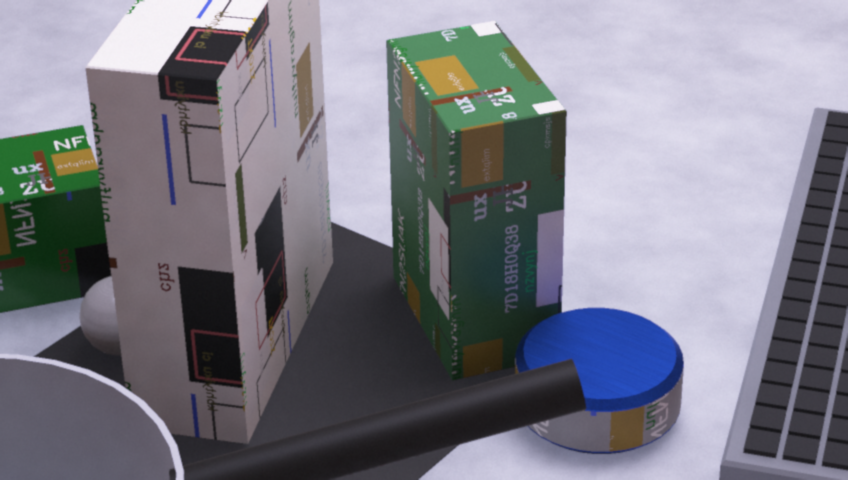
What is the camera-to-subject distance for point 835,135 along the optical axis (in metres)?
1.226

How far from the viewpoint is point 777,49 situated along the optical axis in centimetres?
135.4

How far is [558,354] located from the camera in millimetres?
1016

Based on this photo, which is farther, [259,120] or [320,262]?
[320,262]

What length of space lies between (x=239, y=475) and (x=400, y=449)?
0.217 ft

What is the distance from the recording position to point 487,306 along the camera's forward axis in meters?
1.036

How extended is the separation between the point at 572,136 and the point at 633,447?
0.313 m

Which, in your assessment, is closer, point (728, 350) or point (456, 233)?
point (456, 233)

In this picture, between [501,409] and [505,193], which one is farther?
[505,193]

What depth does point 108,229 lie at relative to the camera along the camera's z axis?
0.959 m

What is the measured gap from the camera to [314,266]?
110.8cm

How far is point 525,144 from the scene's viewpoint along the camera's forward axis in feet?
3.247

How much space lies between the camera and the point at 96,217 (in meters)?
1.101

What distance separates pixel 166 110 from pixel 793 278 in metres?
0.379

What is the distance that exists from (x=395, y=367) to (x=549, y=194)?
132 millimetres

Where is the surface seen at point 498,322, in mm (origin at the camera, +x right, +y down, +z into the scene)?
(39, 43, 1044)

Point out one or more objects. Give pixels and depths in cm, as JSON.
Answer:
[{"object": "box", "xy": [212, 200], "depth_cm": 93.6}]

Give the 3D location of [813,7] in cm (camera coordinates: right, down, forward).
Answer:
(27.2, -16.2, 140.3)
